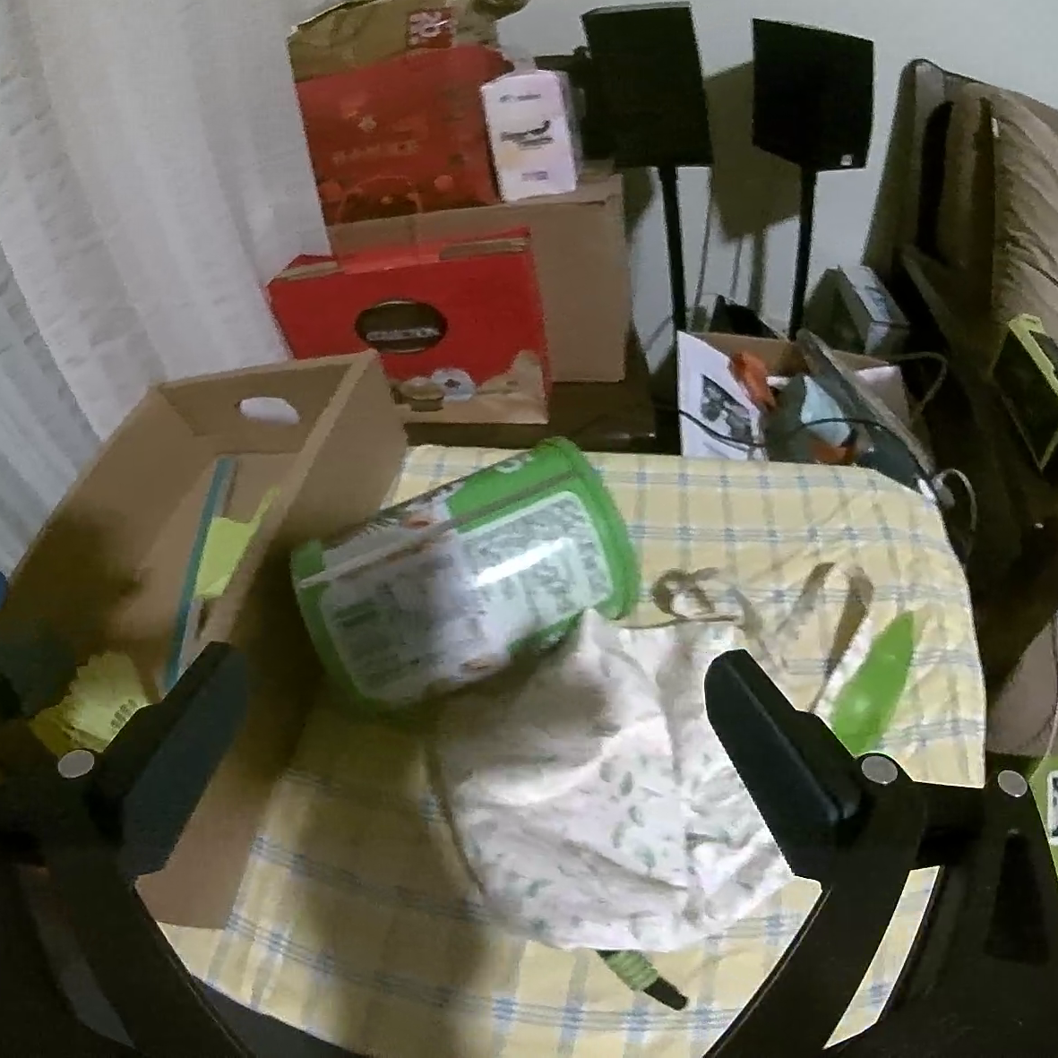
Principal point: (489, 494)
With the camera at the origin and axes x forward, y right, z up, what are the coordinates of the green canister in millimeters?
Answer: 229, -6, -37
